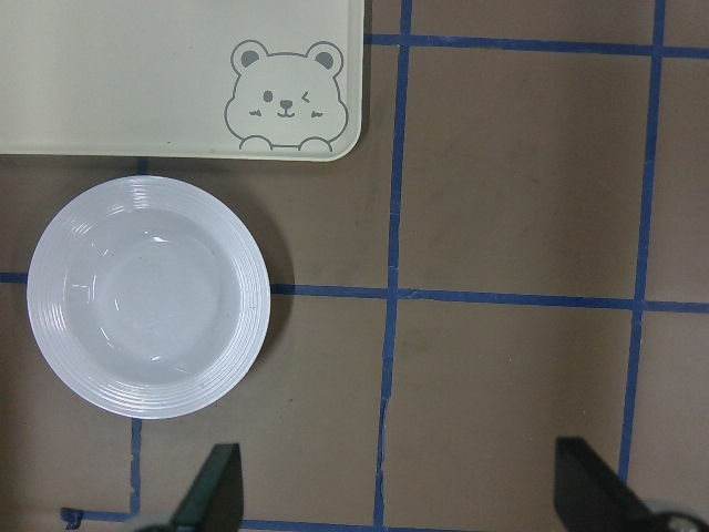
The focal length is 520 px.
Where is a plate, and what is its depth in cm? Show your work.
Pixel: (149, 293)
Edges: (148, 176), (148, 418)
Size in pixels = 418 - 176 = 242 px
True size ≈ 22.3 cm
Depth = focal length · true size / size in pixels = 520 · 22.3 / 242 = 47.9 cm
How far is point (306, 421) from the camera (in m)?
0.508
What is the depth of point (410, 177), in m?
0.492
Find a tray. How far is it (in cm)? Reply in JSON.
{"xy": [161, 78], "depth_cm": 48.6}
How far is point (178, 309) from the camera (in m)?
0.498
